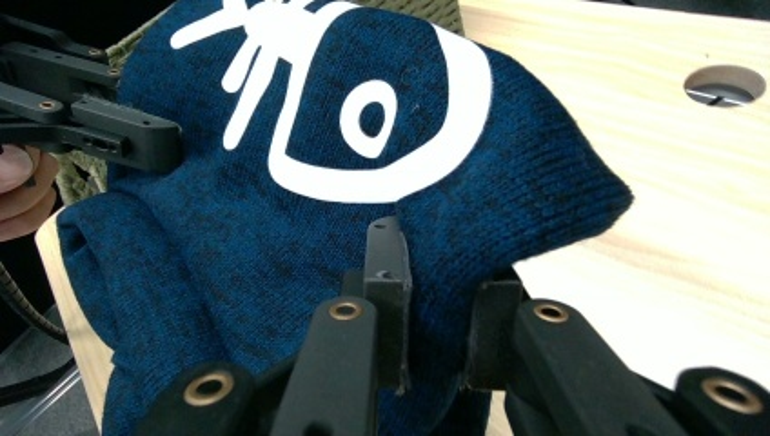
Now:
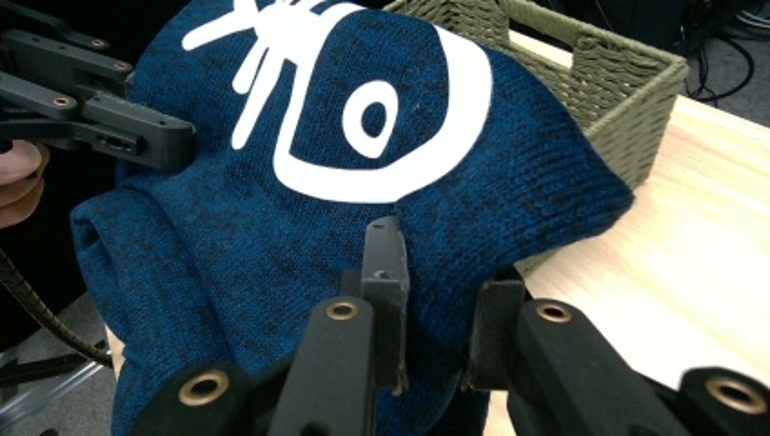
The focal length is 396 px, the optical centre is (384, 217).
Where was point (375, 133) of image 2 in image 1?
moved
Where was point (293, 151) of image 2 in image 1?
moved
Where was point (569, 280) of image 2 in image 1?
hidden
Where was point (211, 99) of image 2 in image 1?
moved
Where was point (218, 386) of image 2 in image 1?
on the gripper
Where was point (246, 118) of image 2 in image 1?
moved
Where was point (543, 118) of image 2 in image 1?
on the gripper
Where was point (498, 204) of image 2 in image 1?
on the gripper
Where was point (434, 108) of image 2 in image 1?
moved
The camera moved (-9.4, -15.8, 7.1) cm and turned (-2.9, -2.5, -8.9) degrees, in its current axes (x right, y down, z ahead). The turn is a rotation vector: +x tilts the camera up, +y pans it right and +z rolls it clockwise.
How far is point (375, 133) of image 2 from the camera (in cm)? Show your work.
Match in image 1: it moved, so can't triangulate
Depth ≈ 10.9 cm
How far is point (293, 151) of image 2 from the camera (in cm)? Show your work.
Match in image 1: it moved, so can't triangulate
Depth ≈ 13.4 cm
